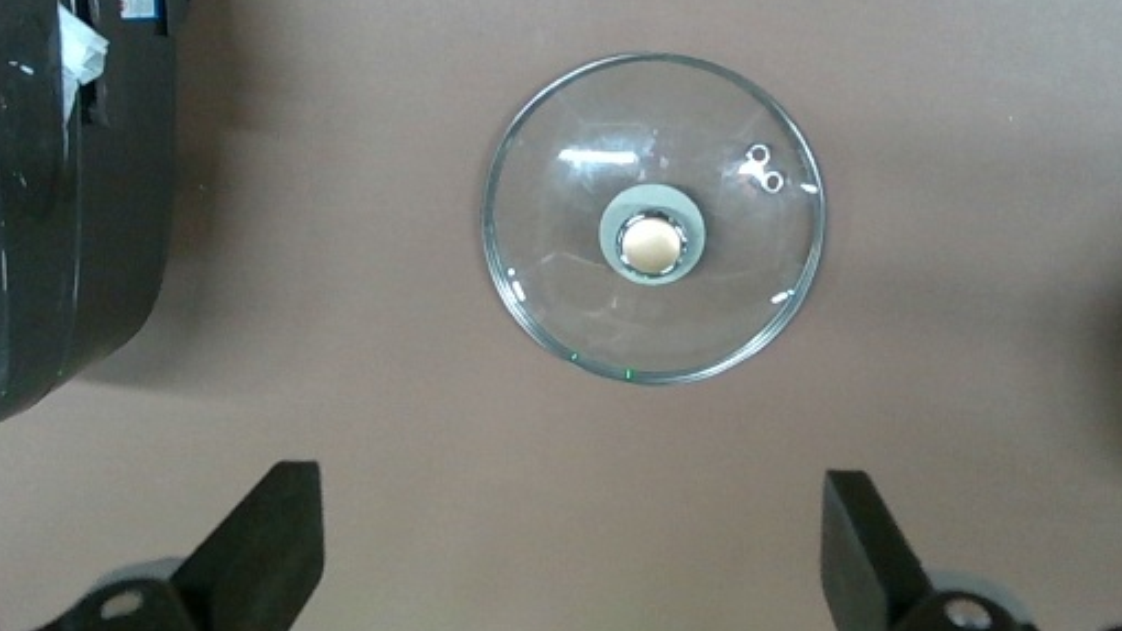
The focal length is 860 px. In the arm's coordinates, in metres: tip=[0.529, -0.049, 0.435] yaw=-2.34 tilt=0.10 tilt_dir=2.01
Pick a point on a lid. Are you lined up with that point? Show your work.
Lid: at (656, 196)
Going straight down, the gripper lands at: (635, 167)
Gap right in the image ≈ 0.015 m
Gap up in the image ≈ -0.016 m
Image right, in the arm's axes = (cos(yaw), sin(yaw)) = (cos(-2.34), sin(-2.34)) = (-0.696, -0.718)
Image up, in the arm's axes = (-sin(yaw), cos(yaw)) = (0.718, -0.696)
Move = gap right × image right + gap up × image up = 0.015 × (-0.696, -0.718) + (-0.016) × (0.718, -0.696) = (-0.022, 0.000) m
New position = tip + move = (0.529, -0.049) + (-0.022, 0.000) = (0.507, -0.049) m
Distance to move = √((-0.022)² + 0.000²) = 0.022 m
Lined up (within 0.02 m)? 0.022 ≥ 0.02, so no
